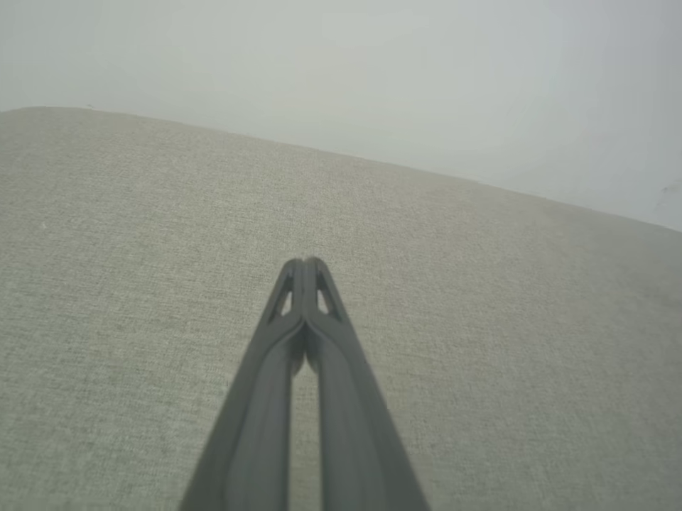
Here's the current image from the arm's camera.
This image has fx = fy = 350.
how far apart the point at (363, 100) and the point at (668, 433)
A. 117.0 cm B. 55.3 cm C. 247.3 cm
B

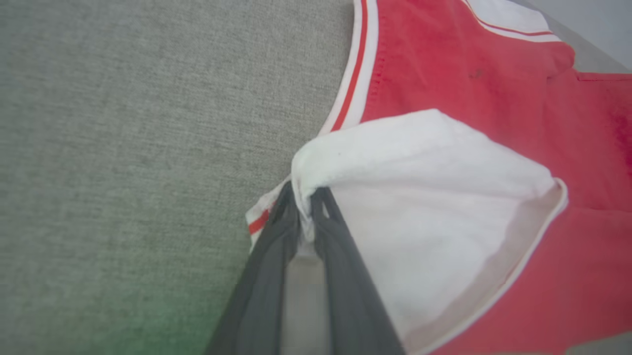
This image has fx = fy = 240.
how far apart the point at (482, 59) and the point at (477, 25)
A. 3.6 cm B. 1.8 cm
A

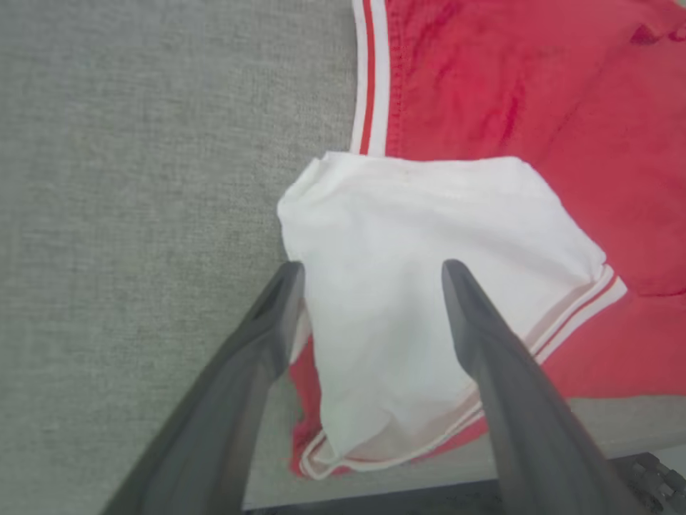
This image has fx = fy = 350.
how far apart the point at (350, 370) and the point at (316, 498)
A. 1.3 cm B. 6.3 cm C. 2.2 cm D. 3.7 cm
B

